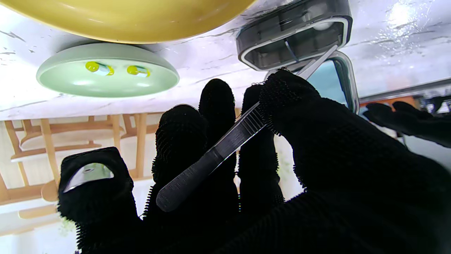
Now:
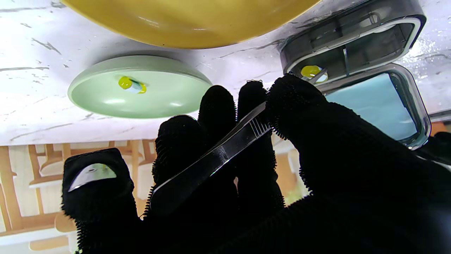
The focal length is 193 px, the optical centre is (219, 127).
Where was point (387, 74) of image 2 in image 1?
[331, 61]
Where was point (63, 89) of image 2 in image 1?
[31, 71]
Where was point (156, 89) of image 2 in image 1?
[123, 71]
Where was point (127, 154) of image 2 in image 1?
[108, 128]
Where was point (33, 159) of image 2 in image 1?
[11, 134]
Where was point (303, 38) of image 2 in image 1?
[253, 29]
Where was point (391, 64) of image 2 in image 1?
[336, 51]
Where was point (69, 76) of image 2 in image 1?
[36, 59]
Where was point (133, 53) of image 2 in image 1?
[95, 39]
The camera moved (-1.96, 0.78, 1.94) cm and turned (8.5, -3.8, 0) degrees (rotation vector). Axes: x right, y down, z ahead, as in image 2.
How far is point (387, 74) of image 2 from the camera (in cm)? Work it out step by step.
In image 1: (331, 61)
Lens distortion: small
Without the rotation = (331, 61) rotated by (-8.5, 3.8, 0) degrees = (344, 90)
Disparity in x = 344 - 387 = -43 px
Pixels from centre = 344 - 219 = 125 px
Depth = (focal length * move right - pixels from centre * move ahead) / disparity = (193 * (-1.96) - 125 * 1.94) / (-43) = (-378.28 - 242.5) / (-43) = -620.78 / (-43) = 14.4 cm
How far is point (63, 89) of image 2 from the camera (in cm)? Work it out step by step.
In image 1: (31, 71)
Lens distortion: small
Without the rotation = (31, 71) rotated by (-8.5, 3.8, 0) degrees = (59, 103)
Disparity in y = 103 - 89 = 14 px
Pixels from centre = 103 - 127 = -24 px
Depth = (focal length * move down - pixels from centre * move ahead) / disparity = (193 * 0.78 - (-24) * 1.94) / 14 = (150.54 - (-46.56)) / 14 = 197.1 / 14 = 14.1 cm
